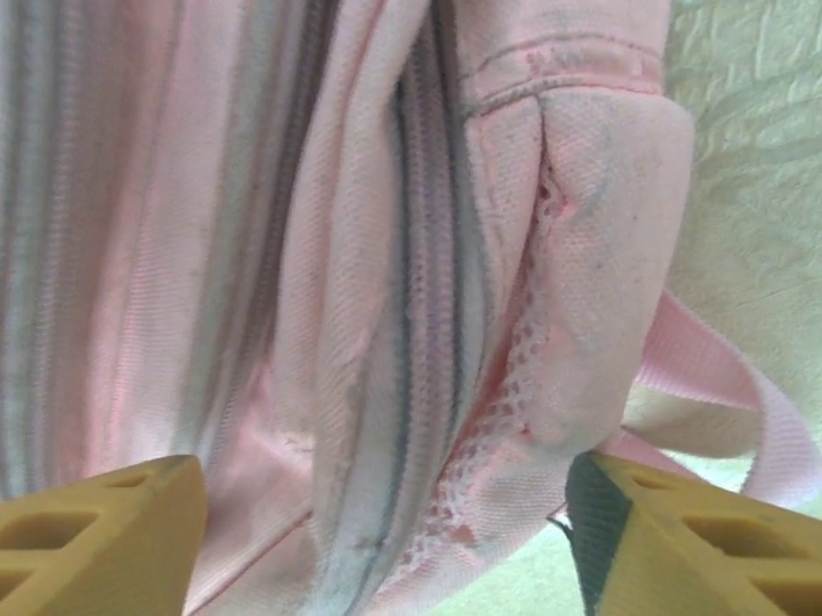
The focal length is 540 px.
### Where is the strap at <741, 399> relative to my fingertips, in my own frame?
(A) right by 7 centimetres / up by 0 centimetres / forward by 2 centimetres
(B) left by 7 centimetres / up by 0 centimetres / forward by 2 centimetres
A

